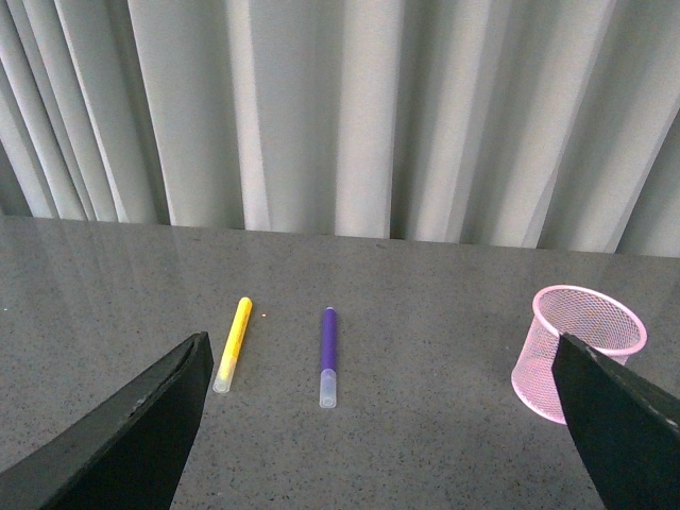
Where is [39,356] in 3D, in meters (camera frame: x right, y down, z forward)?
(-0.310, 0.098, 0.433)

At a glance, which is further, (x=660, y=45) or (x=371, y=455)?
(x=660, y=45)

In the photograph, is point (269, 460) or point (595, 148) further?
point (595, 148)

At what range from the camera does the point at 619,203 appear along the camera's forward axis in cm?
62.8

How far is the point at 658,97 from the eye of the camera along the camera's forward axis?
543 mm

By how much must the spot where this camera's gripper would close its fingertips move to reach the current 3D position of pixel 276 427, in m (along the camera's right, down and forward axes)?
(-0.064, 0.123, 0.267)

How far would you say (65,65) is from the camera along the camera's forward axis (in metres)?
0.544

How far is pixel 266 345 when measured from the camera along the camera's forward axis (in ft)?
1.500

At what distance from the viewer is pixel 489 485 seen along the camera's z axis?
0.332m

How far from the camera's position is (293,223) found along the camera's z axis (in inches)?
26.84

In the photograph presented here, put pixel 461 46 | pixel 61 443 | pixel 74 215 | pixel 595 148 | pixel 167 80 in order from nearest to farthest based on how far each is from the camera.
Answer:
pixel 61 443 → pixel 461 46 → pixel 167 80 → pixel 595 148 → pixel 74 215

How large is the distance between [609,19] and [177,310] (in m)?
0.606

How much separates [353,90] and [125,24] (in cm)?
31.2

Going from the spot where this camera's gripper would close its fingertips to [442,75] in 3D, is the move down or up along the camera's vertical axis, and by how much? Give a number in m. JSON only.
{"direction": "up", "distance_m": 0.265}

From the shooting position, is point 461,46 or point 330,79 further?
point 330,79

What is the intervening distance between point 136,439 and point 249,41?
0.548 m

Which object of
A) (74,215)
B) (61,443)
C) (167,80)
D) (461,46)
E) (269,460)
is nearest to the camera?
(61,443)

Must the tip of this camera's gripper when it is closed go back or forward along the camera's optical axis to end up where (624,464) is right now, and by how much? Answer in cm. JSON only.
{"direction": "back", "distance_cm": 2.3}

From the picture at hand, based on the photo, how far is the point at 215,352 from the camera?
17.49 inches

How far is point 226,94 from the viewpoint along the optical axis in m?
0.602

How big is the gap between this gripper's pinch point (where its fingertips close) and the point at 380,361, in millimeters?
354

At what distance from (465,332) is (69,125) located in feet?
1.960

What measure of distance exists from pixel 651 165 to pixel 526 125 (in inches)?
7.15

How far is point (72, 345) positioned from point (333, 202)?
40.6 centimetres

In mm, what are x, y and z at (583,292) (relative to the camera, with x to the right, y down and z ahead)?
(226, 29, 390)

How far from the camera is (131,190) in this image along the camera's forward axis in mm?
664

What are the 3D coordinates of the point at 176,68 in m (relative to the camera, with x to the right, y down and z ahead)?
(-0.217, -0.257, 0.560)
